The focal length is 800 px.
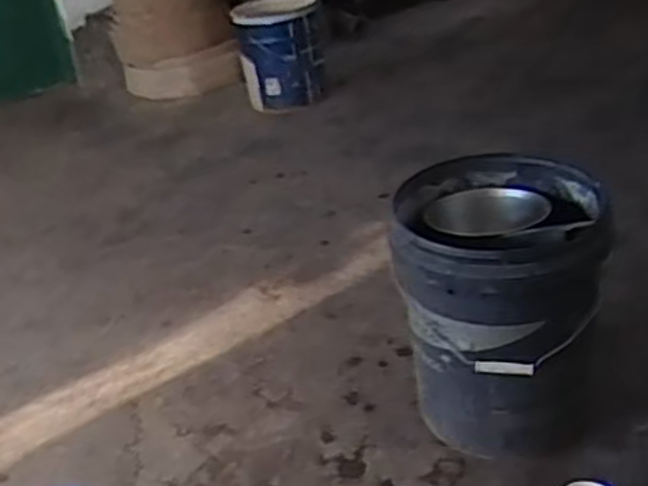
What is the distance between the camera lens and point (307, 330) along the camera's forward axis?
147.6cm

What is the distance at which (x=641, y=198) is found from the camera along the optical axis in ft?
5.685

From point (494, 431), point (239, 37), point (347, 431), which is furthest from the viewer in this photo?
point (239, 37)

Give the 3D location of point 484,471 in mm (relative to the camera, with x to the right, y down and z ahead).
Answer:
(230, 327, 1143)

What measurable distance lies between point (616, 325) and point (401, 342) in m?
0.378

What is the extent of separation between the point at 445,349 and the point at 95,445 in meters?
0.590

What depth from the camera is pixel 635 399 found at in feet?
3.921

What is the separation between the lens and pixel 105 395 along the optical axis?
140.5cm

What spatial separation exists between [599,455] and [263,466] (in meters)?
0.491

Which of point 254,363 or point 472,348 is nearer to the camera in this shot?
point 472,348

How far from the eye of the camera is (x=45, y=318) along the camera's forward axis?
1638 mm

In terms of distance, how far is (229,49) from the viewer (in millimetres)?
2486

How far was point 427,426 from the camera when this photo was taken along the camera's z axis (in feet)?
3.985

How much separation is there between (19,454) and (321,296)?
2.003 ft

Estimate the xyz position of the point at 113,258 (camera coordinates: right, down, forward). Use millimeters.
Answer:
(-494, 36, 1867)

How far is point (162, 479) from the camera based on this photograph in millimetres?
1196

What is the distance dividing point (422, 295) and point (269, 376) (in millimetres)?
411

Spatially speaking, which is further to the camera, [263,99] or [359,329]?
[263,99]

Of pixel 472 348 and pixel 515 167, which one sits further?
pixel 515 167

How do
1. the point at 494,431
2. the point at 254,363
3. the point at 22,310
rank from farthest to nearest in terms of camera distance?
the point at 22,310 → the point at 254,363 → the point at 494,431

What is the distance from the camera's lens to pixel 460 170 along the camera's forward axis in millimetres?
1205

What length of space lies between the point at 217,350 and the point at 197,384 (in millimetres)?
87

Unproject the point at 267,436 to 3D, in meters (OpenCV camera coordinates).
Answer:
(-0.089, 0.304, 1.259)
